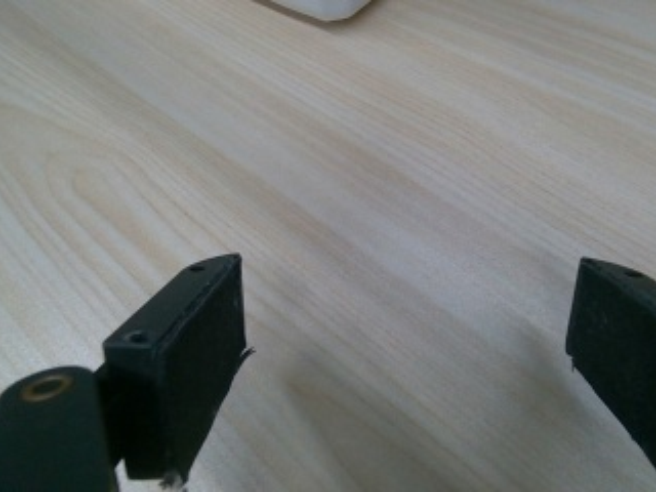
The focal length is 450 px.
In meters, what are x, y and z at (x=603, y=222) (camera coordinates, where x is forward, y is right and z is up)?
(0.124, 0.081, 0.007)

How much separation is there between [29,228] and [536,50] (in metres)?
0.181

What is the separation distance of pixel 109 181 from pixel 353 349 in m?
0.098

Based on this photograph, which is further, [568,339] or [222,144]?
[222,144]

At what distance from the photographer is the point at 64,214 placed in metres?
0.148

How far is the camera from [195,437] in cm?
7.4

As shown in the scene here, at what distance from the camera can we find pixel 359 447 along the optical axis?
4.22 inches

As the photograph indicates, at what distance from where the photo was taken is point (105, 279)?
13.6 centimetres

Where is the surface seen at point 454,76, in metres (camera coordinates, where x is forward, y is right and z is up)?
(0.154, 0.045, 0.060)

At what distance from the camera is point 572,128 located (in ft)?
0.457

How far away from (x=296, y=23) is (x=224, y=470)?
15.6 centimetres

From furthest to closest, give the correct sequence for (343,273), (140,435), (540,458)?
1. (343,273)
2. (540,458)
3. (140,435)

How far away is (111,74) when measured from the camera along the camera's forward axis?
0.173 m

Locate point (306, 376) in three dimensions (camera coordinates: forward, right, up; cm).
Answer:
(11.6, -0.5, -3.4)

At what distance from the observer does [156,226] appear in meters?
0.142

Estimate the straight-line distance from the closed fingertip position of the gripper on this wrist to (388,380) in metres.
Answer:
0.028

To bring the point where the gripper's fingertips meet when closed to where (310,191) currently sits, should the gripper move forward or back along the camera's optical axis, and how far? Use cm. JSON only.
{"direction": "forward", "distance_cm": 2.9}

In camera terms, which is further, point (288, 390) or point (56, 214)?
point (56, 214)

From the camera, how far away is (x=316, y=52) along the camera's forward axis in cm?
16.7

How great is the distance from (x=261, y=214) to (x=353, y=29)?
0.085 meters

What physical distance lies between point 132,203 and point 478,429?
0.121 metres

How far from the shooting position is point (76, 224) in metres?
0.145

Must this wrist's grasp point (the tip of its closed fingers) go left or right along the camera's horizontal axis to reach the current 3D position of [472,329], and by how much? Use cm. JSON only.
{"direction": "right", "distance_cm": 2.1}

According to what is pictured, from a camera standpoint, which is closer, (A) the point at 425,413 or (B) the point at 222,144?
(A) the point at 425,413

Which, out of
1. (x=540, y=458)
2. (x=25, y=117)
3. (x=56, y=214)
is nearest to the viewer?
(x=540, y=458)

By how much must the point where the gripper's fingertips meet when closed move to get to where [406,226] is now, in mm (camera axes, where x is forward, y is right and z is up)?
(20, 6, 12)

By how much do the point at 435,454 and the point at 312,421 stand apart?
1.21 inches
